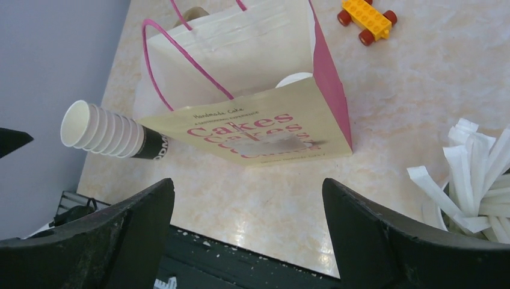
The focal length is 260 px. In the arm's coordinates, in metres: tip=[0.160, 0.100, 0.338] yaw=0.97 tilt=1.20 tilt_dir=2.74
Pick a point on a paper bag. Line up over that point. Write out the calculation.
Paper bag: at (224, 57)
Spot straight below the gripper: (340, 209)
Offset right in the image ~ -0.106 m
Offset up in the image ~ 0.195 m
Image right, in the arm's axes = (cos(yaw), sin(yaw)) = (cos(0.97), sin(0.97)) = (0.565, 0.825)
Image up, in the arm's axes = (-sin(yaw), cos(yaw)) = (-0.825, 0.565)
Move = offset right * image right + offset up * image up = -0.106 * (0.565, 0.825) + 0.195 * (-0.825, 0.565) = (-0.221, 0.023) m
Target = tip + move = (0.160, 0.100) + (-0.221, 0.023) = (-0.061, 0.123) m
Length of the move = sqrt((-0.221)**2 + 0.023**2) = 0.222 m
Lined up to begin with (within 0.02 m)? 0.222 >= 0.02, so no
